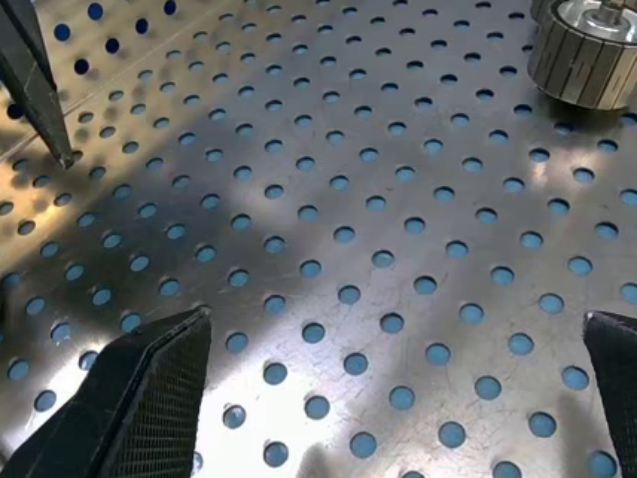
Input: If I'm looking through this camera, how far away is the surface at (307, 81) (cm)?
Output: 22.1 cm
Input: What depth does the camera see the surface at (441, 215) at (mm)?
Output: 174 mm
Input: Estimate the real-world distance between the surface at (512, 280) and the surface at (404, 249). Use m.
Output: 0.031 m
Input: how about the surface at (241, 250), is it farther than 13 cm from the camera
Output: yes
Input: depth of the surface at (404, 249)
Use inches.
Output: 6.6 in
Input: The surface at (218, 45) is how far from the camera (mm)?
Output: 240 mm
